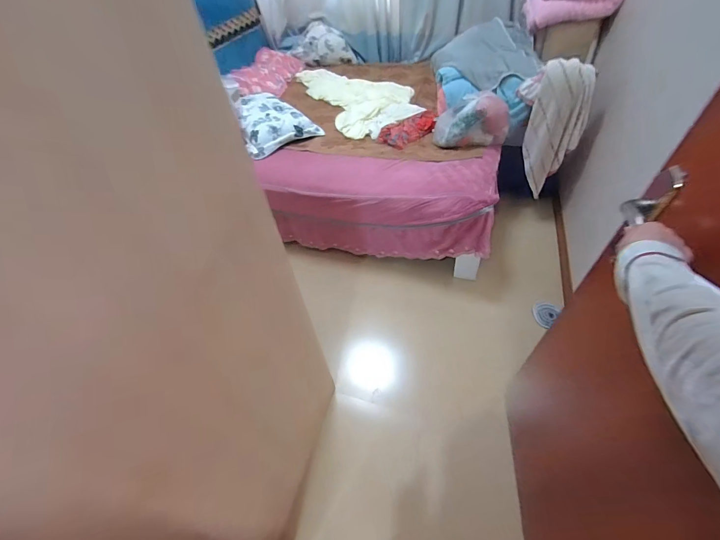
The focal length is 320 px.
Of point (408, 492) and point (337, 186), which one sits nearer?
point (408, 492)

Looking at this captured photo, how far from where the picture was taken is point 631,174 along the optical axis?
124.6cm

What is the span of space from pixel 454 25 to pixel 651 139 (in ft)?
5.889

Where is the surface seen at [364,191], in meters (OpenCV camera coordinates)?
(0.022, -0.411, 1.652)

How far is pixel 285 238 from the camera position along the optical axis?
1.908 m

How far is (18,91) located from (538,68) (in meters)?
1.853

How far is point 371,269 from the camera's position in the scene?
193.2cm

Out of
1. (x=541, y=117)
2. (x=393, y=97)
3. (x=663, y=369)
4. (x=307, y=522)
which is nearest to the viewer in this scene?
(x=663, y=369)

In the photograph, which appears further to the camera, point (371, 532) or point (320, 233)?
point (320, 233)

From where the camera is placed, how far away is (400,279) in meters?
1.918

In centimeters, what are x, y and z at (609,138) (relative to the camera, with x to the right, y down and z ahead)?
(117.7, -62.1, 149.8)

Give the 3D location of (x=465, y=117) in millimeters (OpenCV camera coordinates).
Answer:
(535, -773, 1602)

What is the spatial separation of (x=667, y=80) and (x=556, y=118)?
478 millimetres

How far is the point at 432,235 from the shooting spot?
5.101 feet

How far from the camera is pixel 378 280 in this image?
6.373 feet

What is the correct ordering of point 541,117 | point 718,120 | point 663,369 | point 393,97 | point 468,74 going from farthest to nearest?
point 393,97 → point 468,74 → point 541,117 → point 718,120 → point 663,369

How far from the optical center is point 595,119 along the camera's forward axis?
1.657m

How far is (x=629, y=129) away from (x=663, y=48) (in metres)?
0.277

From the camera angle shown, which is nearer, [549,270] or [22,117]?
[22,117]

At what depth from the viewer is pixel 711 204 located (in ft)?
1.642

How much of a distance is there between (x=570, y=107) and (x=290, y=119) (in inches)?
58.72

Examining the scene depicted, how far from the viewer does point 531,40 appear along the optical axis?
1866 millimetres

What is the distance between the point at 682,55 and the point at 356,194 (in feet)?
4.239
